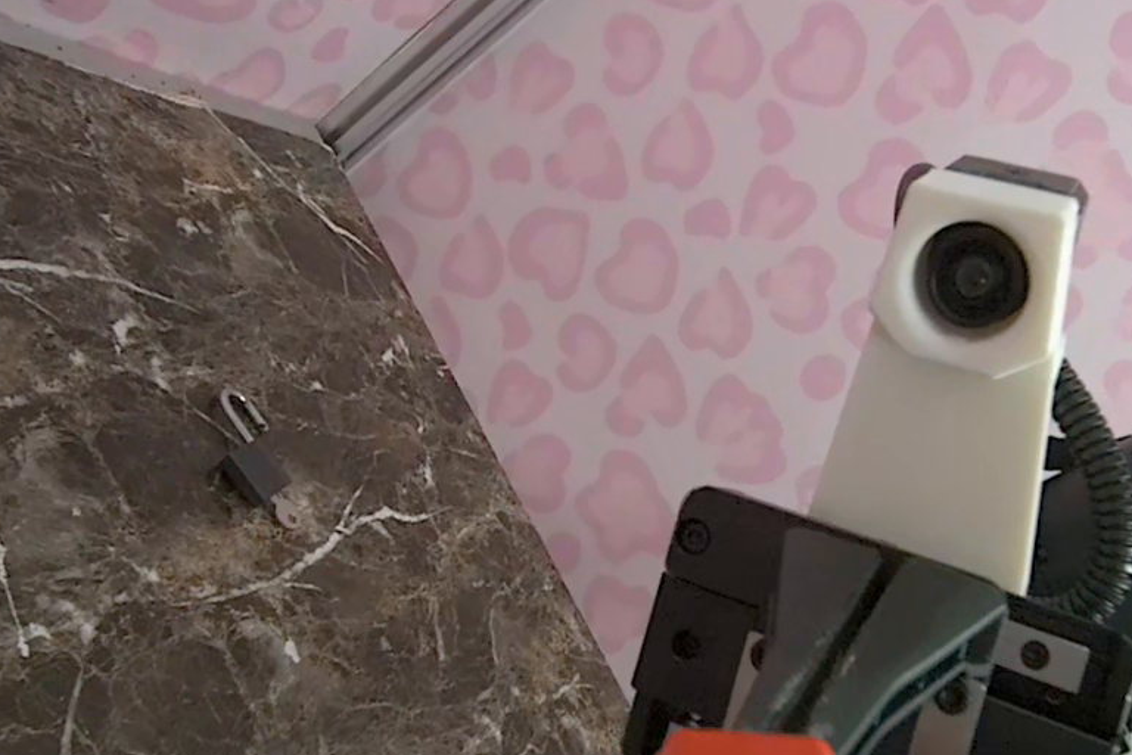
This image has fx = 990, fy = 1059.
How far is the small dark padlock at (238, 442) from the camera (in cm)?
52.9
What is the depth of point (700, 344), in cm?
80.4
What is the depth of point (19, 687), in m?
0.366
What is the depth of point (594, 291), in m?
0.822
